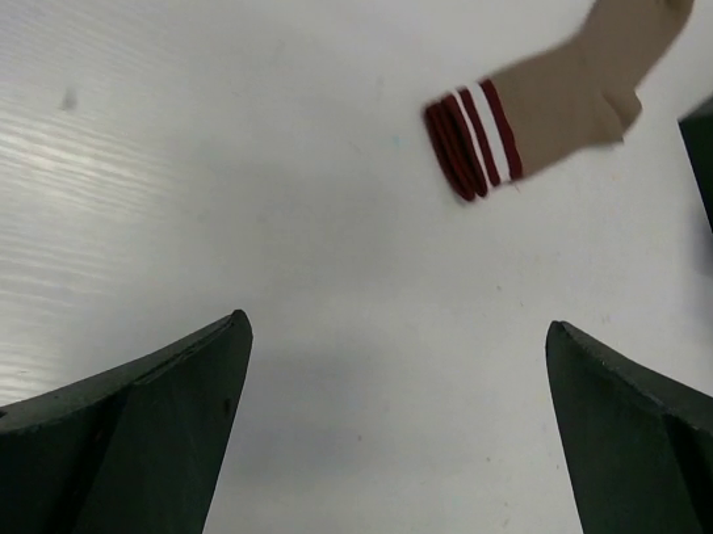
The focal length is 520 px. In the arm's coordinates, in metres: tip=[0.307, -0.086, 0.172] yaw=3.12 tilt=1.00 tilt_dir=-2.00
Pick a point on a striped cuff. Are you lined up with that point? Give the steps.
Striped cuff: at (470, 134)
Where the gripper would land if it went straight down: (255, 298)
Error right in the image: about 0.133 m
Error up in the image: about 0.107 m
Image right, in the arm's axes = (cos(yaw), sin(yaw)) = (cos(3.12), sin(3.12)) = (-1.000, 0.022)
Image up, in the arm's axes = (-sin(yaw), cos(yaw)) = (-0.022, -1.000)
Move = error right * image right + error up * image up = 0.133 * (-1.000, 0.022) + 0.107 * (-0.022, -1.000) = (-0.135, -0.104) m
Target = tip + move = (0.307, -0.086) + (-0.135, -0.104) = (0.172, -0.190) m
Distance to move = sqrt((-0.135)^2 + (-0.104)^2) = 0.170 m
Lined up (within 0.02 m)? 0.170 >= 0.02, so no
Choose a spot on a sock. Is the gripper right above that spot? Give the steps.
Sock: at (567, 100)
Where the gripper would land if it went straight down: (255, 298)
Error right in the image: about 0.226 m
Error up in the image: about 0.148 m
Image right, in the arm's axes = (cos(yaw), sin(yaw)) = (cos(3.12), sin(3.12)) = (-1.000, 0.022)
Image up, in the arm's axes = (-sin(yaw), cos(yaw)) = (-0.022, -1.000)
Move = error right * image right + error up * image up = 0.226 * (-1.000, 0.022) + 0.148 * (-0.022, -1.000) = (-0.229, -0.143) m
Target = tip + move = (0.307, -0.086) + (-0.229, -0.143) = (0.078, -0.229) m
Distance to move = sqrt((-0.229)^2 + (-0.143)^2) = 0.270 m
Lined up (within 0.02 m)? 0.270 >= 0.02, so no
